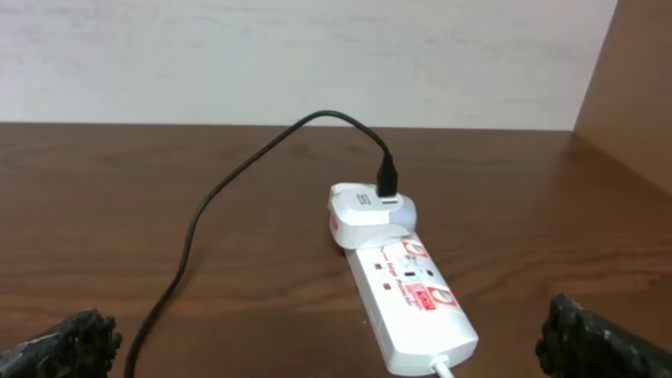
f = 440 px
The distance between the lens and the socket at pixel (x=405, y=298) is 31.5cm.
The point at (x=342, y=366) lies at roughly 28.9cm from the camera.
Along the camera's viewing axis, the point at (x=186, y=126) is 59.2cm out.
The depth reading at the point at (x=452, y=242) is 42.4cm.
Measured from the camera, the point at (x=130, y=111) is 56.2cm away.
